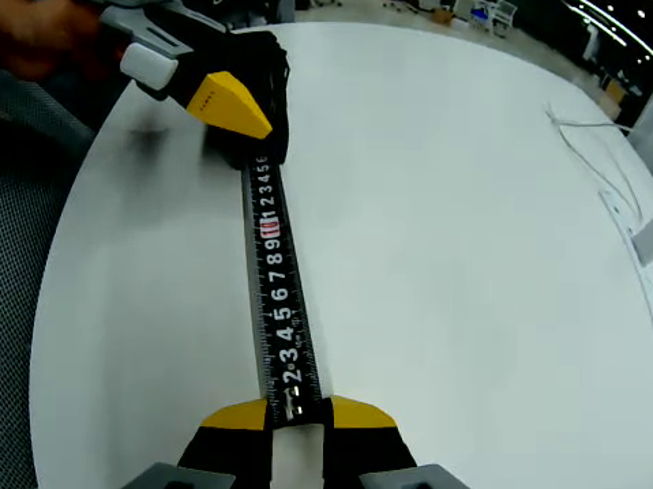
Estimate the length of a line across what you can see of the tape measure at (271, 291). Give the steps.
Actual size ≈ 2.1 cm
Opposite edges: (253, 295), (300, 287)
Size in the image = sqrt((300 - 253)^2 + (295 - 287)^2) = 48 px
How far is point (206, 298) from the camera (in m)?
0.148
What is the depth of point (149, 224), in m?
0.173
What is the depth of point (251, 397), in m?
0.124
